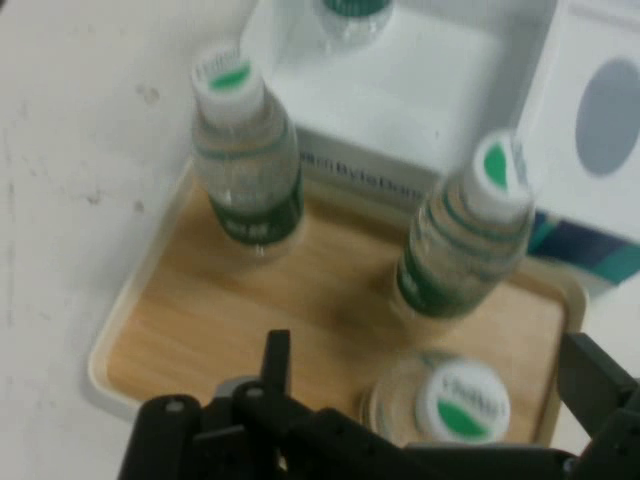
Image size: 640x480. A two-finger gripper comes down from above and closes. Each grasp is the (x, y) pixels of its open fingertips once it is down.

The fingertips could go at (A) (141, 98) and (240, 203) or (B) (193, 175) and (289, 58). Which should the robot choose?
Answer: B

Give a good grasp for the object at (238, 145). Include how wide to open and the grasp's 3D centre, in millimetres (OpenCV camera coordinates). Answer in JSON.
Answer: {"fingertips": [[180, 142], [298, 105]], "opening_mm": 60, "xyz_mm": [-39, -57, 296]}

